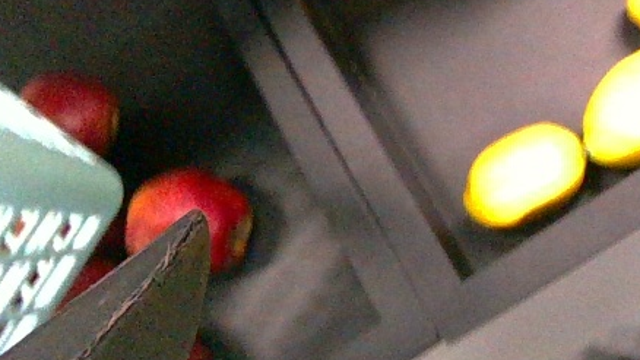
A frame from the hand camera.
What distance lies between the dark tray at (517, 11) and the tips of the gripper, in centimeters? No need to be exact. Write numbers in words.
Thirty-six centimetres.

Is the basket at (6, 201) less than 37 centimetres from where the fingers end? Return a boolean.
True

